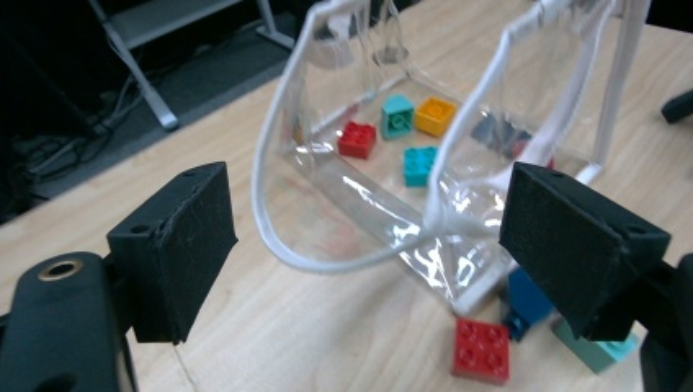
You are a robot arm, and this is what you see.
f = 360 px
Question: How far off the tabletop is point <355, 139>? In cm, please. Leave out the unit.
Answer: 2.1

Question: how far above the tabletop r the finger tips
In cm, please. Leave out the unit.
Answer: 17.3

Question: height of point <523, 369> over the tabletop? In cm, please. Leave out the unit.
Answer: 0.0

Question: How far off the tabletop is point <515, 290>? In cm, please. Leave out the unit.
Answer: 3.1

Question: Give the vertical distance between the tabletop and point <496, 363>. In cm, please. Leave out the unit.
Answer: 2.0

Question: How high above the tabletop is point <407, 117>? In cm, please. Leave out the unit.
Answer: 1.7

